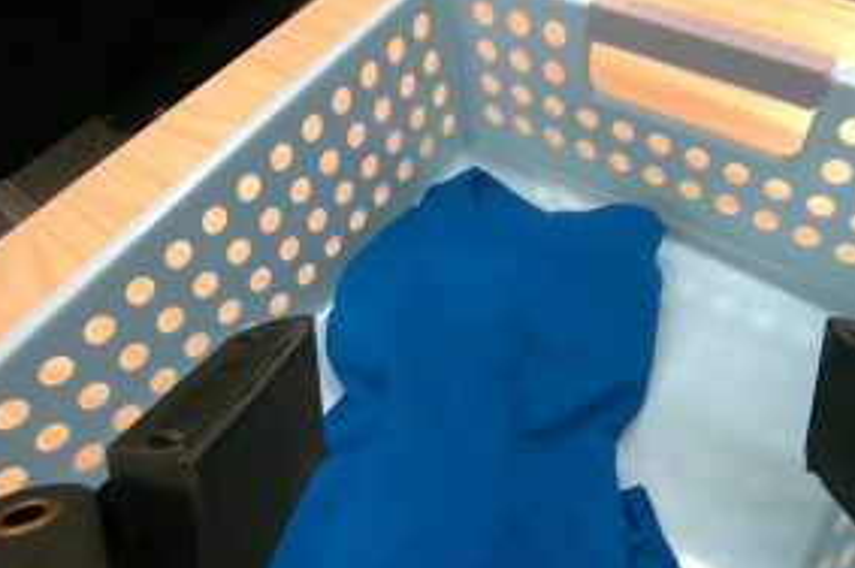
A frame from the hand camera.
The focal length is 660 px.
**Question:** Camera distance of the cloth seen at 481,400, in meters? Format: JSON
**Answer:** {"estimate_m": 0.194}

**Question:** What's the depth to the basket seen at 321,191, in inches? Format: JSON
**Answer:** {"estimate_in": 9.2}

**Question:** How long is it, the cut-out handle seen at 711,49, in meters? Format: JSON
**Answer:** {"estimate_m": 0.078}

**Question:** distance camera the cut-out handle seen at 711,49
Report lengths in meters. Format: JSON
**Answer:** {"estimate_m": 0.203}

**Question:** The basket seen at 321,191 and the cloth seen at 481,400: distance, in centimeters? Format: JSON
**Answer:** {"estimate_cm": 9.8}

